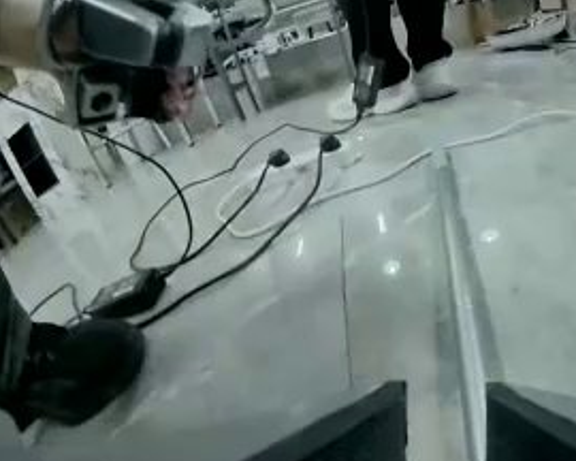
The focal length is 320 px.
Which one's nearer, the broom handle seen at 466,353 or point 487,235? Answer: the broom handle seen at 466,353
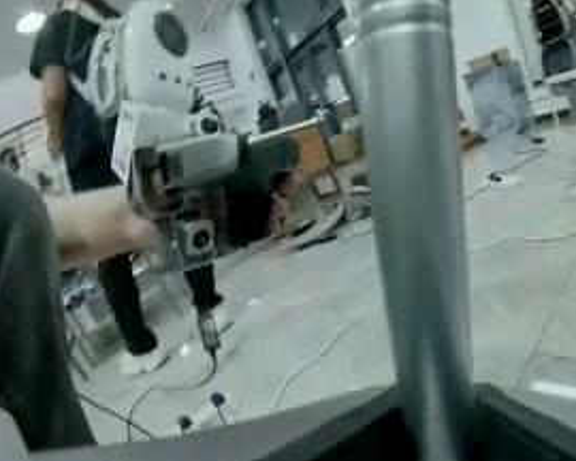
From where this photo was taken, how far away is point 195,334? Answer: around 62.8 inches
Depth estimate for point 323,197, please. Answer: around 117.8 inches
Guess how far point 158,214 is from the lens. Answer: around 12.0 inches
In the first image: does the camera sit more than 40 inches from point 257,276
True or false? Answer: false
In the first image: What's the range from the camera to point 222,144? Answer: around 57.7 inches
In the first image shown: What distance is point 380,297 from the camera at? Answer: around 10.6 inches
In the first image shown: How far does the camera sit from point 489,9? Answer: around 59.2 inches
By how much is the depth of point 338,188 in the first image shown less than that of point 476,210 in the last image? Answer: 27.9 inches
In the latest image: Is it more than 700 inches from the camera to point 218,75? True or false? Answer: false
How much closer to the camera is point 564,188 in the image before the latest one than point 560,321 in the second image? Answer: 7.4 inches
